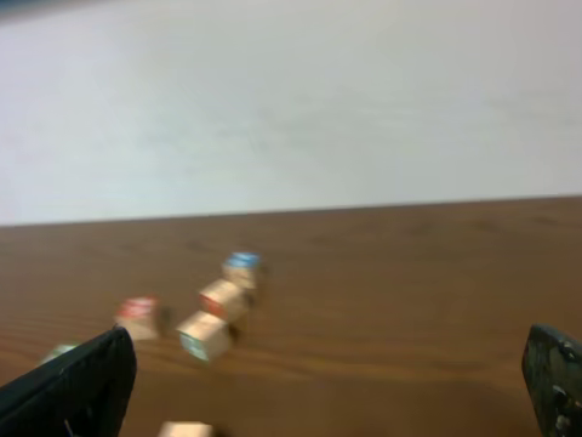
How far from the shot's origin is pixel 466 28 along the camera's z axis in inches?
18.93

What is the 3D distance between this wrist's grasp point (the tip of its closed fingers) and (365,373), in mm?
254

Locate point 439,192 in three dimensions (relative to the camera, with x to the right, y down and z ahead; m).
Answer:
(0.226, -0.039, 0.580)

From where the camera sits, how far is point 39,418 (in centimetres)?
6.9

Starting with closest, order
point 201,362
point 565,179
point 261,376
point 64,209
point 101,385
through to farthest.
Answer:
point 101,385
point 261,376
point 201,362
point 565,179
point 64,209

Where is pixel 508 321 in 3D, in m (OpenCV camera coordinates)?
(0.199, 0.094, 0.344)

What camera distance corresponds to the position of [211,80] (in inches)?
23.46

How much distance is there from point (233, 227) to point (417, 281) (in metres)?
0.32

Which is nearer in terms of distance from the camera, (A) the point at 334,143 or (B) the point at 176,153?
(A) the point at 334,143

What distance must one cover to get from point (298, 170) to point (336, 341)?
12.67 inches

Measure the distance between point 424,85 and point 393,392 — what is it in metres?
0.40

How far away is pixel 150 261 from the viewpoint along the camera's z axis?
0.58m

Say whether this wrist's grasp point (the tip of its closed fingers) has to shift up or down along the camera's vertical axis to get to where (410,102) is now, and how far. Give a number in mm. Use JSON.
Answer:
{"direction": "up", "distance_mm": 196}

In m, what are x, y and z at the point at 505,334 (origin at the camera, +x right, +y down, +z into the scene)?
(0.189, 0.102, 0.331)

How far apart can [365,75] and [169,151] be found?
341 millimetres

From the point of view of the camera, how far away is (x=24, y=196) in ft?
2.60

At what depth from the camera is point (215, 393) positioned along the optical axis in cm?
33.7

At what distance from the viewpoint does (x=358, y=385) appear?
316 millimetres

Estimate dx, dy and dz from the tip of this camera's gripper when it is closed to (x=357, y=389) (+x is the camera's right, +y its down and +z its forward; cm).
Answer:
(4.6, 10.2, 21.8)

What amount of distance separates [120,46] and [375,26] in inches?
14.99

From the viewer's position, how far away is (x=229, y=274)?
471mm

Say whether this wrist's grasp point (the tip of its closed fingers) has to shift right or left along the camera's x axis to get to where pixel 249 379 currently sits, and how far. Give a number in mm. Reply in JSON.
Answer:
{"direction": "left", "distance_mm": 43}

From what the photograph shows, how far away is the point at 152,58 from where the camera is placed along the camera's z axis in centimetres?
60.5

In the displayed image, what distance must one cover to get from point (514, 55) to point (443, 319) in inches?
14.04

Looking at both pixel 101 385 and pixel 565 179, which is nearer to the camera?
pixel 101 385

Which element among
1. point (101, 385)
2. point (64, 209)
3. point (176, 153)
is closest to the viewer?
point (101, 385)

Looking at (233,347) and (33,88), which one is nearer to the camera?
(233,347)
